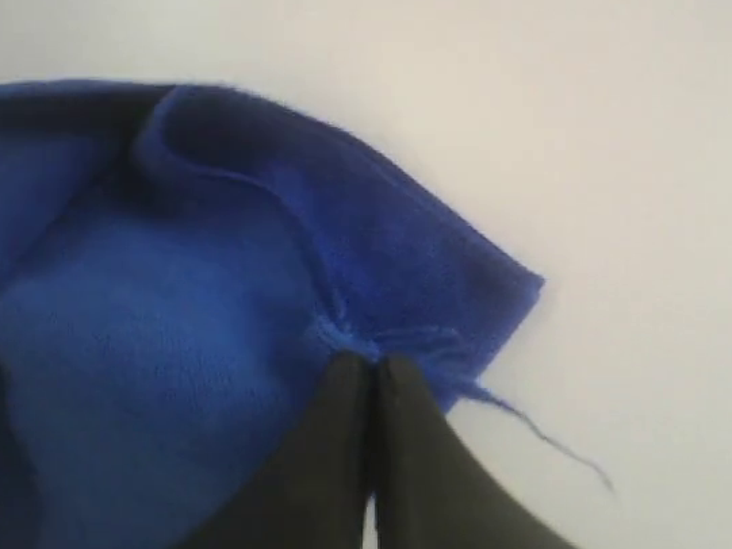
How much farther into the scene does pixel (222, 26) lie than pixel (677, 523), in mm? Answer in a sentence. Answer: Pixel (222, 26) is farther from the camera than pixel (677, 523) by 46 millimetres.
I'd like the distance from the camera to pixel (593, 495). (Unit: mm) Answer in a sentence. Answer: The photo places pixel (593, 495) at a depth of 224 millimetres.
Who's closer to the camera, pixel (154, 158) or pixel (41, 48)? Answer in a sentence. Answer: In the comparison between pixel (154, 158) and pixel (41, 48), the closer to the camera is pixel (154, 158).
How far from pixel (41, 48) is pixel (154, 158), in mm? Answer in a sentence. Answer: The distance from pixel (154, 158) to pixel (41, 48) is 94 millimetres.
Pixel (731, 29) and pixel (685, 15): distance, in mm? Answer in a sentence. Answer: Pixel (731, 29) and pixel (685, 15) sit about 16 millimetres from each other.
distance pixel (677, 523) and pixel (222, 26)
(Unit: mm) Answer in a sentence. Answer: In the real scene, pixel (677, 523) and pixel (222, 26) are separated by 244 millimetres, point to point.
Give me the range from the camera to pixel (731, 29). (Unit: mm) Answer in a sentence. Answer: The scene depth at pixel (731, 29) is 236 millimetres.
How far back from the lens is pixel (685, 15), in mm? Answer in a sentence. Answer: Pixel (685, 15) is at a depth of 239 millimetres.
